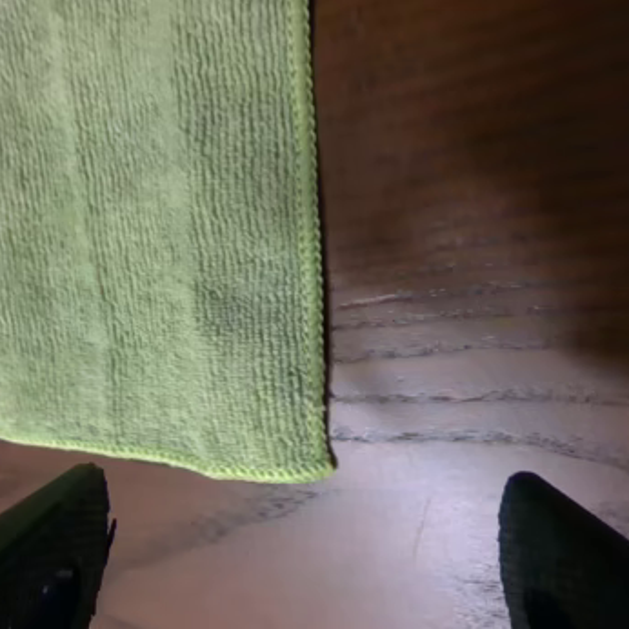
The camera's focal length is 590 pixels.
**Shift the hand to face the green cloth at column 22, row 220: how much over and up or down? Report lengths in cm.**
left by 8.0, up by 2.2

**How far ahead, along the approach direction, is the green cloth at column 22, row 220 from the gripper fingers? Report lengths in cm. Leave out the unit.**
9.0

